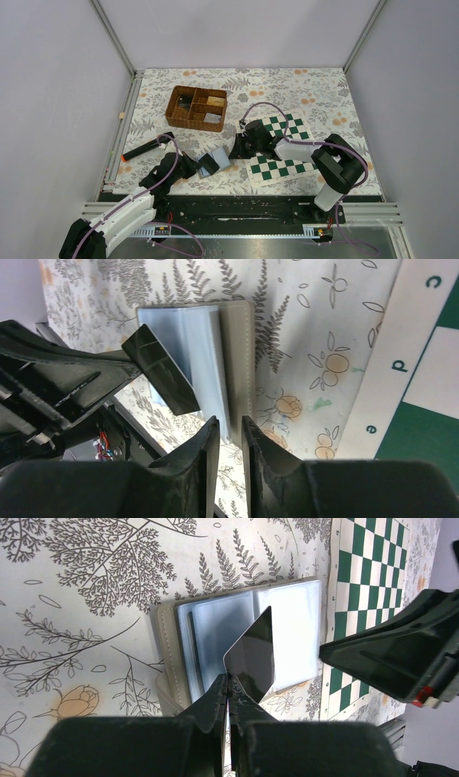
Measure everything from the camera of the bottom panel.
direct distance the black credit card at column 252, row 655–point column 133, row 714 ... 8 cm
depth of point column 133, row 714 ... 14 cm
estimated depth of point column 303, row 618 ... 21 cm
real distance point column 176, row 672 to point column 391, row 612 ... 47 cm
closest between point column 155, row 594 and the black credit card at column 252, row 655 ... point column 155, row 594
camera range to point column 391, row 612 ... 45 cm
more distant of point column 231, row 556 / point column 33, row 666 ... point column 231, row 556
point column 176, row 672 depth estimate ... 15 cm
